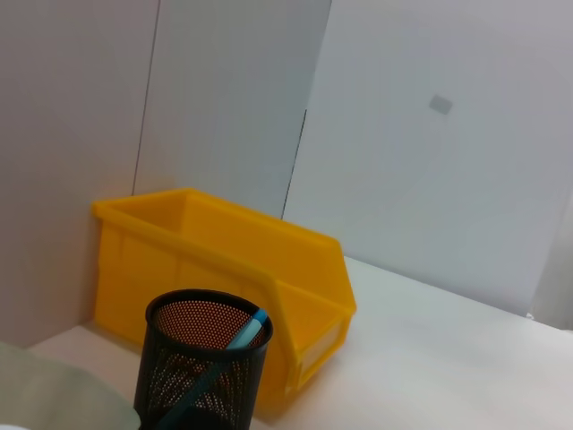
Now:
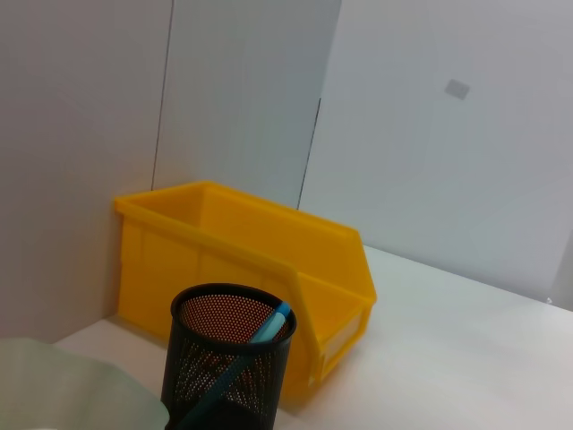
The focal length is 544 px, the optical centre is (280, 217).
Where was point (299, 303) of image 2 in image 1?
[277, 311]
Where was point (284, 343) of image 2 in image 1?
[260, 350]
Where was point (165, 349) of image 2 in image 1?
[139, 355]
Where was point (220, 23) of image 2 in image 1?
[206, 31]
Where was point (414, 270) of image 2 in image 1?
[395, 282]
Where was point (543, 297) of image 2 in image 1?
[524, 312]
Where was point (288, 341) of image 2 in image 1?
[264, 348]
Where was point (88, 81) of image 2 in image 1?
[69, 84]
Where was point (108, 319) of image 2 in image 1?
[84, 325]
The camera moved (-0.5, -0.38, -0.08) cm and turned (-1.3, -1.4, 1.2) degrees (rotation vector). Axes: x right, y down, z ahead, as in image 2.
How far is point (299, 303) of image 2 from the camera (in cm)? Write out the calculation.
In image 1: (277, 311)
Lens distortion: small
Without the rotation = (277, 311) rotated by (1.3, 1.4, -1.2) degrees = (292, 298)
Shift in x = 292 − 299 = -7 px, too small to triangulate
Depth by eye ≈ 41.0 cm
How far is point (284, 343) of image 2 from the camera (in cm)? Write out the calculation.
In image 1: (260, 350)
Lens distortion: small
Without the rotation = (260, 350) rotated by (1.3, 1.4, -1.2) degrees = (276, 337)
Shift in x = 276 − 284 = -8 px, too small to triangulate
Depth by eye ≈ 33.4 cm
